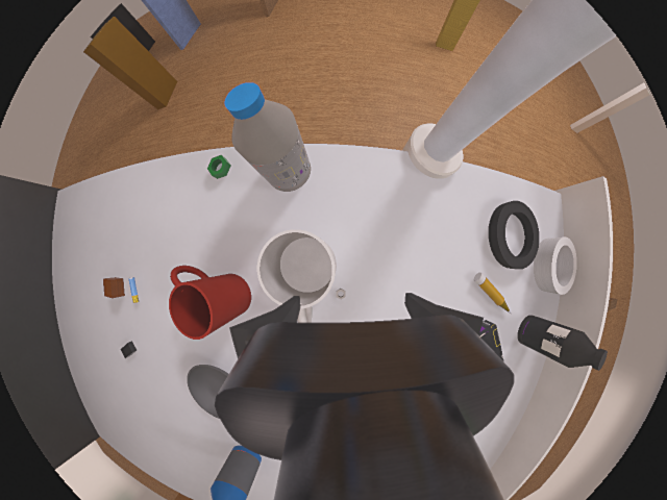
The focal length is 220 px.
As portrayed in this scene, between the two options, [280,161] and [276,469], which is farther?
[276,469]

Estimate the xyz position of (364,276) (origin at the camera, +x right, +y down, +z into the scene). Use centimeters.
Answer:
(4.2, 3.7, 30.2)

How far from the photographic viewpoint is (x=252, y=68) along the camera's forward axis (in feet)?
3.67

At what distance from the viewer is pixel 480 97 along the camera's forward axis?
132mm

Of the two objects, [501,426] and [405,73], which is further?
[405,73]

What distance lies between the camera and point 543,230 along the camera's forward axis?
29.2 cm

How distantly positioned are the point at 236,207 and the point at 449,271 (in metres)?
0.34

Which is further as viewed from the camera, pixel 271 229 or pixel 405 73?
pixel 405 73

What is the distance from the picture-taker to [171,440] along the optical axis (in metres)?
0.31

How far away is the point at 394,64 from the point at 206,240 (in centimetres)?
160.1

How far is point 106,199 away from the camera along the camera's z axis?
0.32m

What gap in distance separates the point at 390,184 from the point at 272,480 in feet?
2.23

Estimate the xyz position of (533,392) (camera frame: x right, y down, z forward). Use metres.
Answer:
(0.469, 0.335, 0.287)

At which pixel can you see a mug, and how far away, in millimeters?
(297,269), 300 millimeters

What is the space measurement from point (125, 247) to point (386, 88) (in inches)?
58.20

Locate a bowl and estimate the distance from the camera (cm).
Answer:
(205, 385), 30.2 cm

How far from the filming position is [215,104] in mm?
1122

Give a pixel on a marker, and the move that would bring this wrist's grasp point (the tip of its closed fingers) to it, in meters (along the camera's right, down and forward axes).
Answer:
[491,291], offset (0.232, 0.029, 0.131)

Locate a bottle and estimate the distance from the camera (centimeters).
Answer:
(268,138), 17.0 centimeters

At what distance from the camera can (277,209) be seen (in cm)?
30.6

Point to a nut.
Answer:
(216, 164)

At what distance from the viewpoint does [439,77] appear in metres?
1.08
